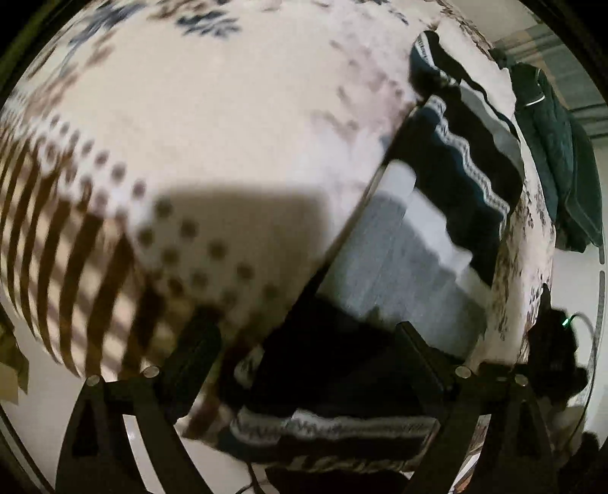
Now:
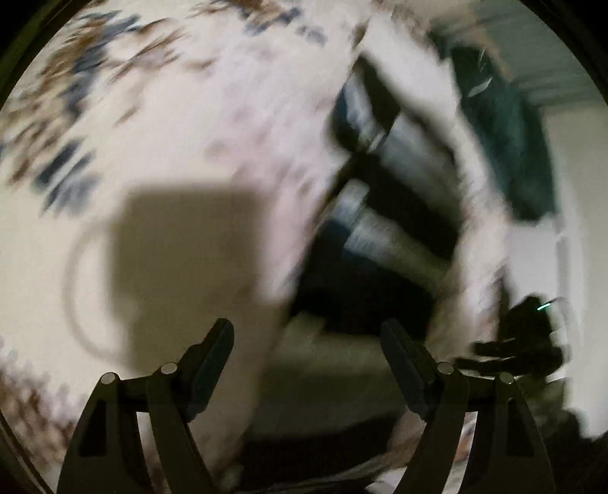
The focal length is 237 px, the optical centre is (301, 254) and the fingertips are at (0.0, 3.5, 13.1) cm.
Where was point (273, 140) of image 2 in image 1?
[374, 58]
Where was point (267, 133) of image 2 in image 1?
[370, 53]
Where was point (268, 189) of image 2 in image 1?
[370, 79]
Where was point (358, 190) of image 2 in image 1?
[439, 102]
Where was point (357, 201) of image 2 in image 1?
[440, 109]
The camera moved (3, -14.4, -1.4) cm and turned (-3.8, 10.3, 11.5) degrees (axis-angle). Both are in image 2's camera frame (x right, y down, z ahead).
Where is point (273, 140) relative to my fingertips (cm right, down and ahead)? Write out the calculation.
Match in image 1: (374, 58)
Lens distortion: too large to triangulate
Depth ≈ 20.4 cm
Right of the camera ≈ -2.7 cm
Down from the camera ≈ -10.8 cm
Offset = (right, down, depth) − fingertips = (-2.7, -10.8, 20.4) − (0.0, 3.5, 13.1) = (-2.7, -14.3, 7.3) cm
Would the fingertips close on that exact spot? no
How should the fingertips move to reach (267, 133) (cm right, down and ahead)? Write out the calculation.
Match in image 1: (370, 53)
Lens distortion: too large to triangulate
Depth ≈ 20.1 cm
Right of the camera ≈ -3.2 cm
Down from the camera ≈ -11.4 cm
Offset = (right, down, depth) − fingertips = (-3.2, -11.4, 20.1) − (0.0, 3.5, 13.1) = (-3.2, -14.9, 7.0) cm
Would the fingertips close on that exact spot? no
